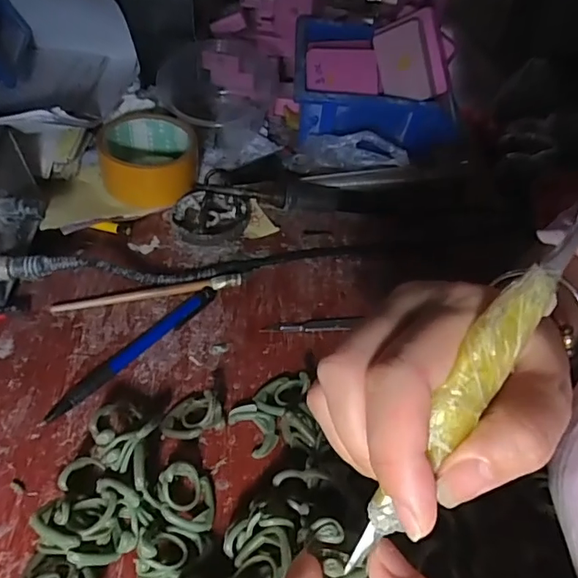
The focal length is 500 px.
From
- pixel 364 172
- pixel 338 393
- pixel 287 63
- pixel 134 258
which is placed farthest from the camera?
pixel 287 63

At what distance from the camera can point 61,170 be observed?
17.84 inches

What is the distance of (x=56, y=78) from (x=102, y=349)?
28.5cm

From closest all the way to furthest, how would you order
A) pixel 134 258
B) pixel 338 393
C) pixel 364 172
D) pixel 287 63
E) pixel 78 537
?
pixel 338 393, pixel 78 537, pixel 134 258, pixel 364 172, pixel 287 63

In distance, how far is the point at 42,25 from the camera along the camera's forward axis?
1.615 feet

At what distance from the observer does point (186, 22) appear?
0.492m

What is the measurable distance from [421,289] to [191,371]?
0.656ft

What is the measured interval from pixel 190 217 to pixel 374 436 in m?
0.338

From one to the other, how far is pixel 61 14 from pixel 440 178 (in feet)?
1.319

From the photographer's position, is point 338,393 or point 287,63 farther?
point 287,63

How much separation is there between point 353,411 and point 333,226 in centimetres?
30.6

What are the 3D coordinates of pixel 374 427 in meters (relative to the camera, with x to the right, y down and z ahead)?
(0.026, 0.042, 0.151)

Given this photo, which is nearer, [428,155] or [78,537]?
[78,537]

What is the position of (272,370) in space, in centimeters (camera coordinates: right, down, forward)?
(-1.1, 5.6, 34.3)

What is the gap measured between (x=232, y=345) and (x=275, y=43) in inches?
16.22

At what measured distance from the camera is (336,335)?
0.367 metres

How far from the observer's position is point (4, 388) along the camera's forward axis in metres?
0.318

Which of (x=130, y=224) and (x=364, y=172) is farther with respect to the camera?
(x=364, y=172)

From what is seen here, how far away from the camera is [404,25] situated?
48.0 cm

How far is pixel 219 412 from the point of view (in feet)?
0.983

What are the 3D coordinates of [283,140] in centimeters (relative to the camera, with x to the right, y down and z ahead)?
(-0.6, -16.5, 55.3)

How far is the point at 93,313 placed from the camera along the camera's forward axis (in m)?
0.365

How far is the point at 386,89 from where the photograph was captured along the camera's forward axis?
48.7 cm
